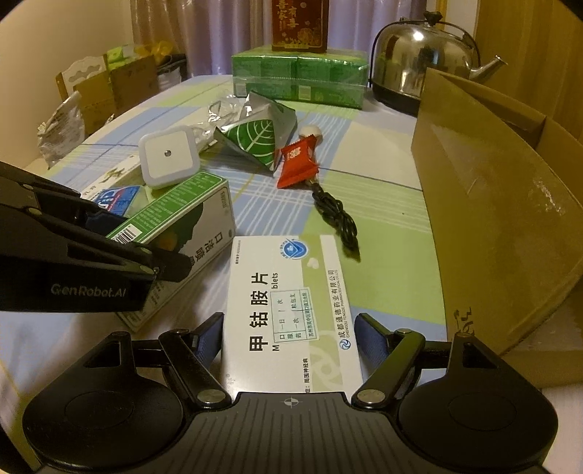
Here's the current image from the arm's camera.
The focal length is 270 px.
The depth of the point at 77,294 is 7.1 centimeters.
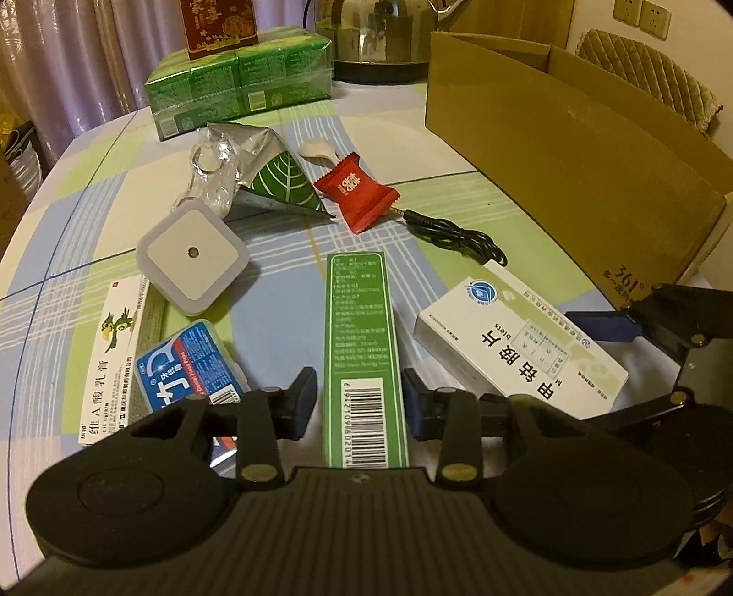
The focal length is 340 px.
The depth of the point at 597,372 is 15.7 centimeters.
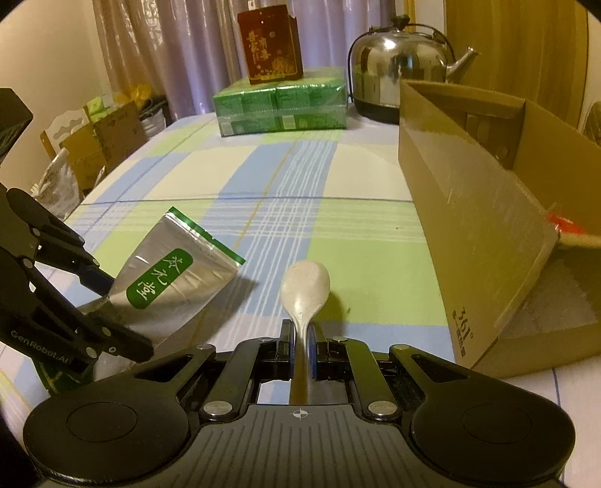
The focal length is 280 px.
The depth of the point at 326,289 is 16.4 centimeters.
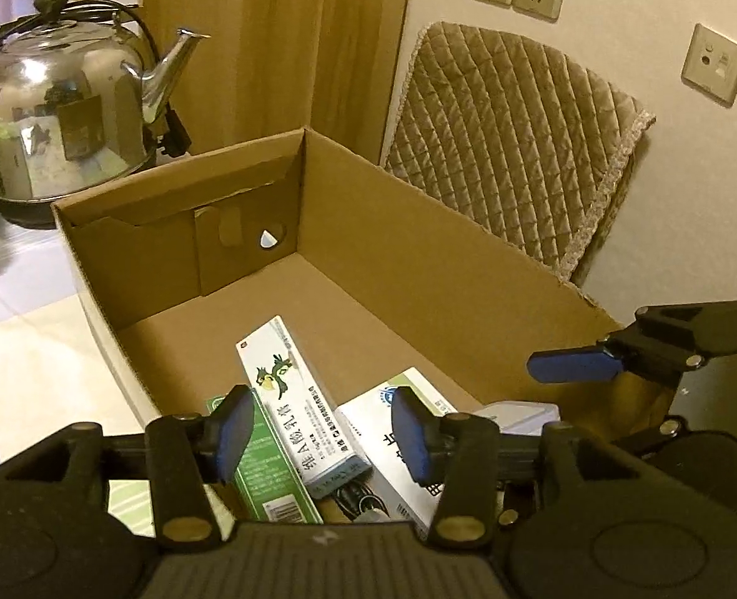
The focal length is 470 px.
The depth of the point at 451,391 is 35.2 centimeters.
